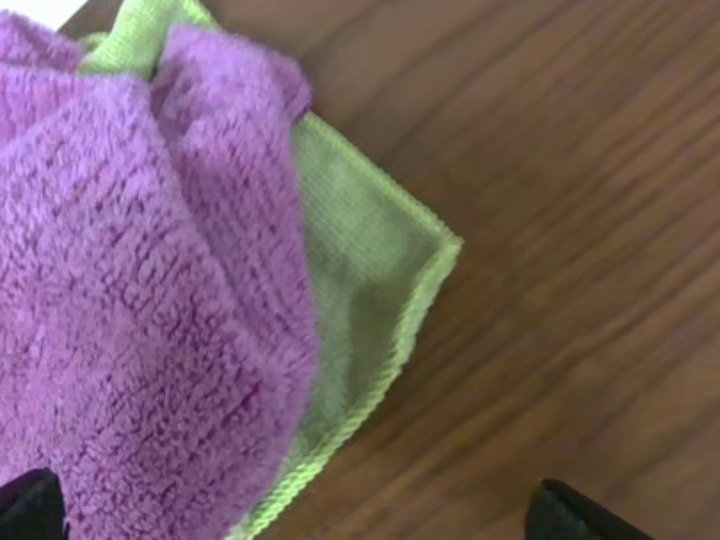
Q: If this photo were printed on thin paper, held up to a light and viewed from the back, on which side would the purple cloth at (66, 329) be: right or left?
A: right
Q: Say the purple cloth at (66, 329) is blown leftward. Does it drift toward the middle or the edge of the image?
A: the edge
